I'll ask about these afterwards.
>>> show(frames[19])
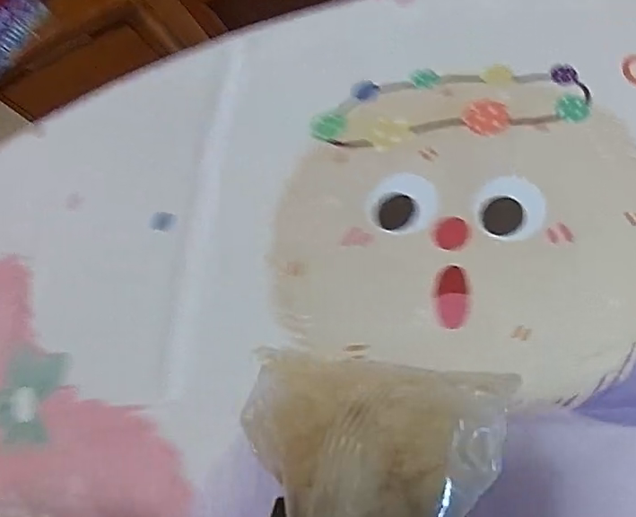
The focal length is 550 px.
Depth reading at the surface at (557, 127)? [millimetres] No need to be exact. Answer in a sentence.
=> I'd say 217mm.
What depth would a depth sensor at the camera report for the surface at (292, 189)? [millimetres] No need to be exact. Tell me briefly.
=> 257mm or so.
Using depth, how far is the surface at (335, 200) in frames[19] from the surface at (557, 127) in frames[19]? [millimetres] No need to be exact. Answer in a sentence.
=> It comes to 103mm.
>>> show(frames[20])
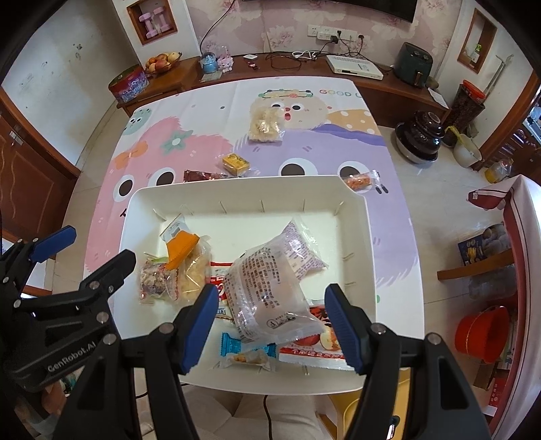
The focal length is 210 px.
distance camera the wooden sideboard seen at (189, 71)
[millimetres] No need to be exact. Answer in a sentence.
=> Its depth is about 866mm.
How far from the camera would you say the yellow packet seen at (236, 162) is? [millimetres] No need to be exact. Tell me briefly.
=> Approximately 328mm.
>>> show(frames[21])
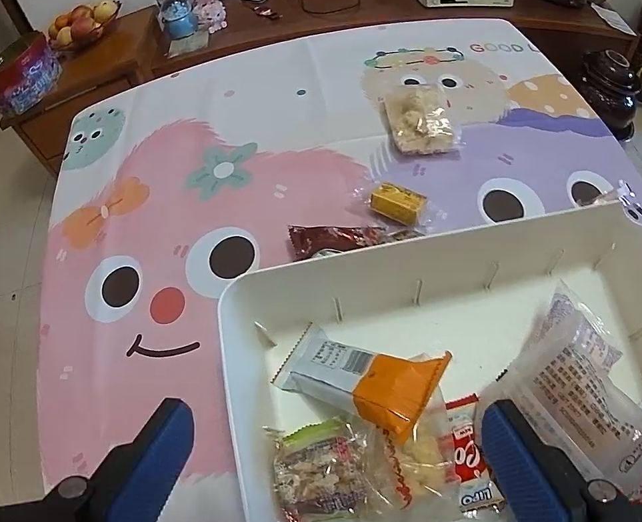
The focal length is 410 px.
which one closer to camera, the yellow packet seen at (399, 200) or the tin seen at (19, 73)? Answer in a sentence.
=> The yellow packet is the nearer one.
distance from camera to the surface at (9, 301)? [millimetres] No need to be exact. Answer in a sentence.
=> Its depth is about 1160mm.
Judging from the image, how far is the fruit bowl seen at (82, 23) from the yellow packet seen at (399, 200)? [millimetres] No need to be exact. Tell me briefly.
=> Straight line: 1179mm.
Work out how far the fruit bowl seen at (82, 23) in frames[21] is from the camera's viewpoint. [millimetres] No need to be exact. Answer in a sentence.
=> The fruit bowl seen at (82, 23) in frames[21] sits about 917mm away.
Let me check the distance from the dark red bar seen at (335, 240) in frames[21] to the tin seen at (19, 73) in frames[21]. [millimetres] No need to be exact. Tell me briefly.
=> Roughly 1077mm.
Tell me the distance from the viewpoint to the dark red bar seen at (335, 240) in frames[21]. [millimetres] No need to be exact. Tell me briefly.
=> Looks like 321mm.
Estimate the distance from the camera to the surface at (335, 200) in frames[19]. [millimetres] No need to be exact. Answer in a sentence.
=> I'd estimate 245mm.
